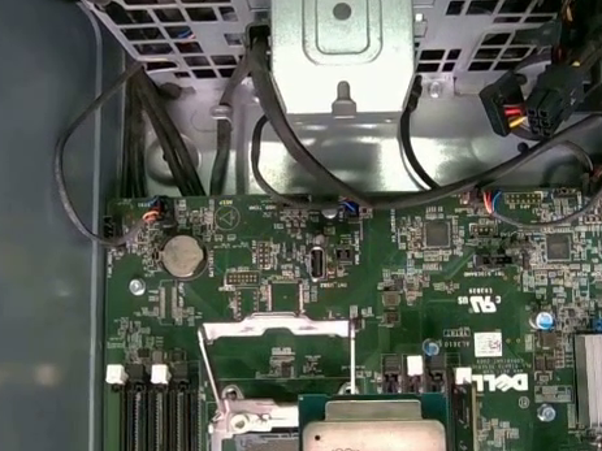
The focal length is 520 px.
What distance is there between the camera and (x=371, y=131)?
26.9 cm

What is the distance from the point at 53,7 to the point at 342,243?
161 millimetres

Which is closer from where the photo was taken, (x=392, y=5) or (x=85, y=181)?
(x=392, y=5)

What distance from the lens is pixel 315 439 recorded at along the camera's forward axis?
0.15 meters

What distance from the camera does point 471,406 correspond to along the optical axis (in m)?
0.22

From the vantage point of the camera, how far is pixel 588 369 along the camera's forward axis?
21.9 centimetres

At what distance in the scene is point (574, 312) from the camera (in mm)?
234

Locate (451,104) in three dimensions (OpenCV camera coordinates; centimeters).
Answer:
(7.9, -6.3, 26.9)

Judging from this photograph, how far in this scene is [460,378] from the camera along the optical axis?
8.65 inches

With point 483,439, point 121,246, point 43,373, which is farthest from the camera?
point 121,246

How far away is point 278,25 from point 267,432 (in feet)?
0.57

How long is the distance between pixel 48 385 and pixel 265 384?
0.09 meters

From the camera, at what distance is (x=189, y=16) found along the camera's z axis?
0.22m

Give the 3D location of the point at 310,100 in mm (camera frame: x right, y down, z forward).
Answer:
(3, -42, 176)

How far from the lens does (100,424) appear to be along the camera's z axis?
0.24 m

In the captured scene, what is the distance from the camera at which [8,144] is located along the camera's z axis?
0.19 m

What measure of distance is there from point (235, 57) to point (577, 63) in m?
0.15

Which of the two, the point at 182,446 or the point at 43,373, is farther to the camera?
the point at 182,446

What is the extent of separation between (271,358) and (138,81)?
15.4 cm

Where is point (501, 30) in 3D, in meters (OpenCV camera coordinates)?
(0.088, -0.085, 0.224)

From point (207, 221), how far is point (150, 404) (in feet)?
0.30

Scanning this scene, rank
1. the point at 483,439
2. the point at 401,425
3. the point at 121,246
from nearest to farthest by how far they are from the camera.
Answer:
the point at 401,425, the point at 483,439, the point at 121,246

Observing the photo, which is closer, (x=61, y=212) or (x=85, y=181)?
(x=61, y=212)
